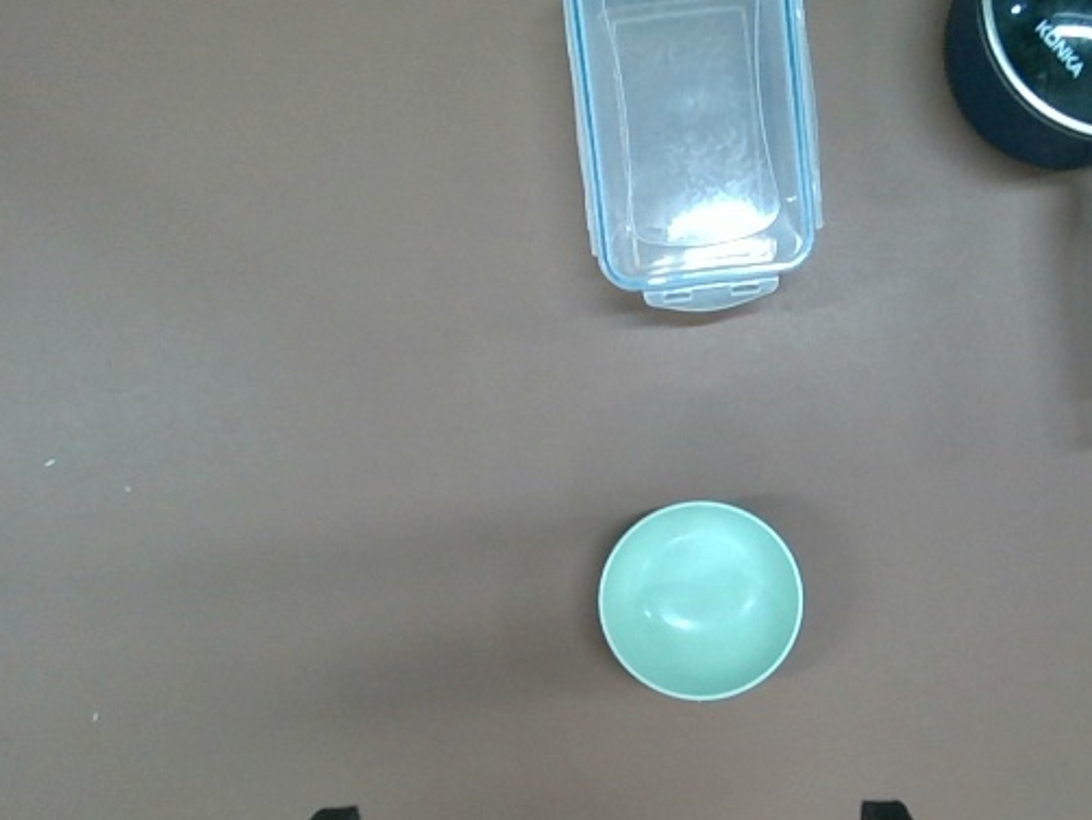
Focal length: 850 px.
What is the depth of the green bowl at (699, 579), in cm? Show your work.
Physical size ≈ 13.8 cm
Edges: (599, 601), (801, 601)
Apparent size = 801 - 599 = 202 px
Depth = focal length × physical size / apparent size = 850 × 13.8 / 202 = 58.1 cm
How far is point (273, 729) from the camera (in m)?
0.625
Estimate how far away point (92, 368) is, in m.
0.591
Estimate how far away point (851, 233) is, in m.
0.564
